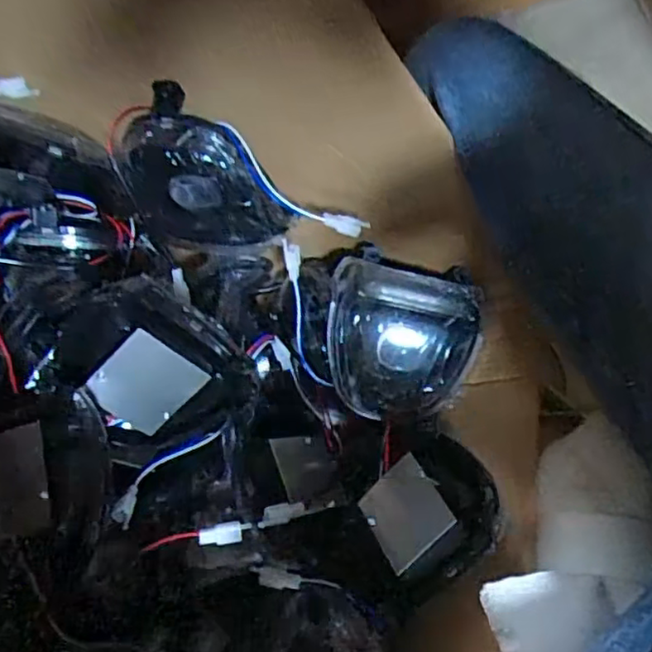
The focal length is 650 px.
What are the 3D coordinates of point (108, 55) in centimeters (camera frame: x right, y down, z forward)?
(-15.2, -18.9, 46.4)

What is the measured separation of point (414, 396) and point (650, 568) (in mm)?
217

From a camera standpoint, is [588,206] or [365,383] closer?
[588,206]

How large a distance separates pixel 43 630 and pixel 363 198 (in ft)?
1.30

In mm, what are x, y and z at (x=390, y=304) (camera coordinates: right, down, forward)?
(53, -18, 538)

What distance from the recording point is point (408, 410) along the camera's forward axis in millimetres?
564

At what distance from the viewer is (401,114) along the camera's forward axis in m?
0.44

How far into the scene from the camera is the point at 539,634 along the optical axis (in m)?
0.42

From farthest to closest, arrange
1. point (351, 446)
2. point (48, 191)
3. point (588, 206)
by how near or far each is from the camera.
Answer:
point (351, 446), point (48, 191), point (588, 206)

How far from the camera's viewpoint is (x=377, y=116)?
0.44 meters

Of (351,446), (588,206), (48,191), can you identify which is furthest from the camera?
(351,446)

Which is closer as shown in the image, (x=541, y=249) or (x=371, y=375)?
(x=541, y=249)

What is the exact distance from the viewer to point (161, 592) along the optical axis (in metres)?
0.51

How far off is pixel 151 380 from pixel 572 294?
0.32 meters

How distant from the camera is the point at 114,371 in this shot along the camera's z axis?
1.502 ft

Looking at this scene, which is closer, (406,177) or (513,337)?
(406,177)

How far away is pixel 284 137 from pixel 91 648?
0.41 metres

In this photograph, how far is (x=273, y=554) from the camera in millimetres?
491

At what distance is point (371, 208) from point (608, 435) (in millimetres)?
252

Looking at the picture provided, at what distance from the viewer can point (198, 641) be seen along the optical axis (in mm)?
496

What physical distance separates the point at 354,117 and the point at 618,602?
37.2cm

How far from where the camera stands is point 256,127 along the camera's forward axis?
0.51 meters

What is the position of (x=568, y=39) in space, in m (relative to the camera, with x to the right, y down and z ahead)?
(0.455, -0.537, 1.224)
